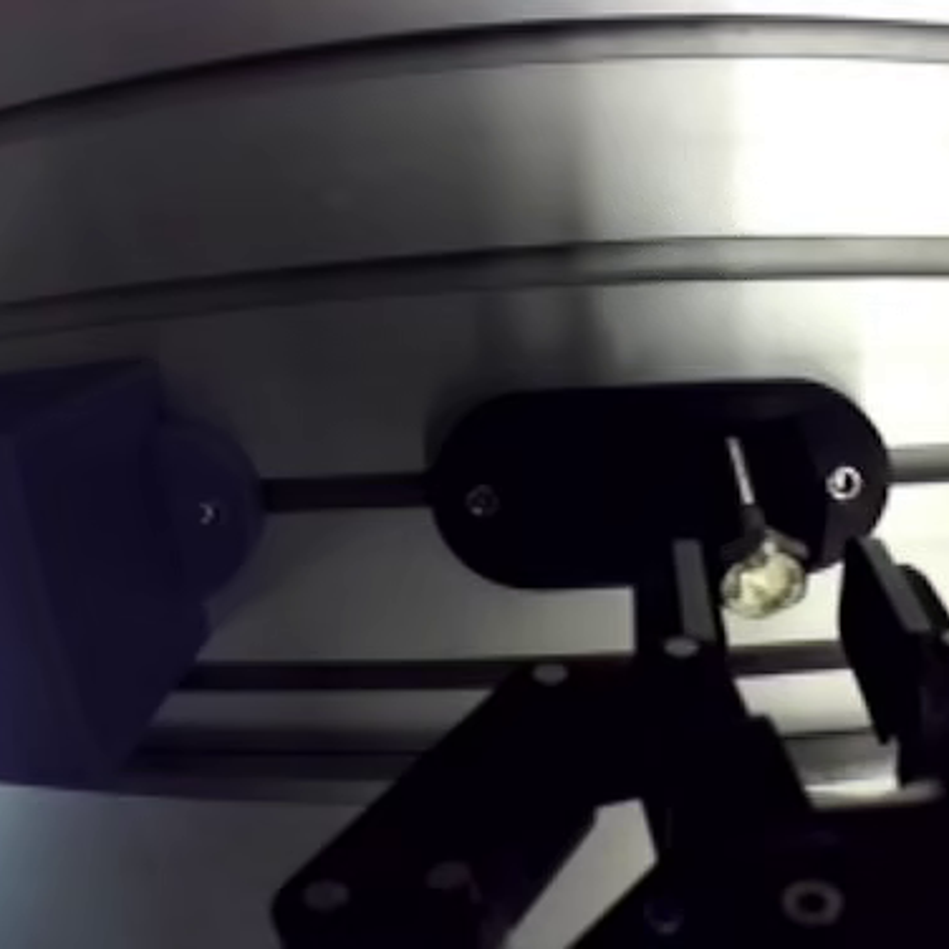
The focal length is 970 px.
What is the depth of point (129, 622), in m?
0.192
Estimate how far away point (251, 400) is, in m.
0.217
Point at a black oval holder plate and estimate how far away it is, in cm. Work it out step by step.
Location: (581, 473)
Opposite edges: (430, 495), (889, 474)
Apparent span = √((889 − 430)² + (495 − 474)²) = 459 px
Actual span ≈ 10.3 cm
Distance from the camera = focal length × actual span ÷ apparent span = 970 × 10.3 ÷ 459 = 21.8 cm
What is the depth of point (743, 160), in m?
0.202
